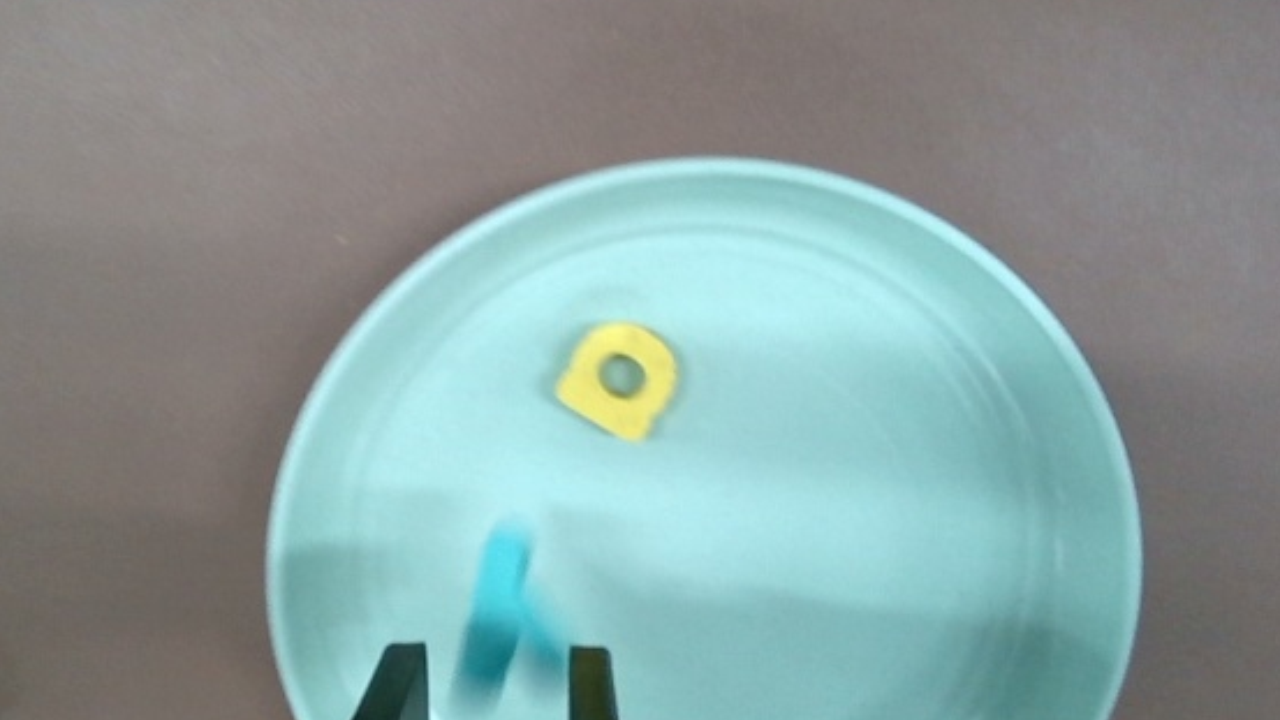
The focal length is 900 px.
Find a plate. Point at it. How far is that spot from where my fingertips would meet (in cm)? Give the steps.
Where the fingertips would meet: pixel (500, 702), depth: about 16.4 cm
Plate: pixel (855, 570), depth: about 22.2 cm
Ahead = object depth - fingertip depth = 22.2 - 16.4 = 5.8 cm
Right of the fingertips: about 8.4 cm
Down from the fingertips: about -1.2 cm
Distance = sqrt(ahead^2 + right^2 + down^2) = sqrt(5.8^2 + 8.4^2 + (-1.2)^2) = 10.3 cm
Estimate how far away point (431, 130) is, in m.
0.213
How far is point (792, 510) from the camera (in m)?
0.220
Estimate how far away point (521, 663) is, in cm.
23.0
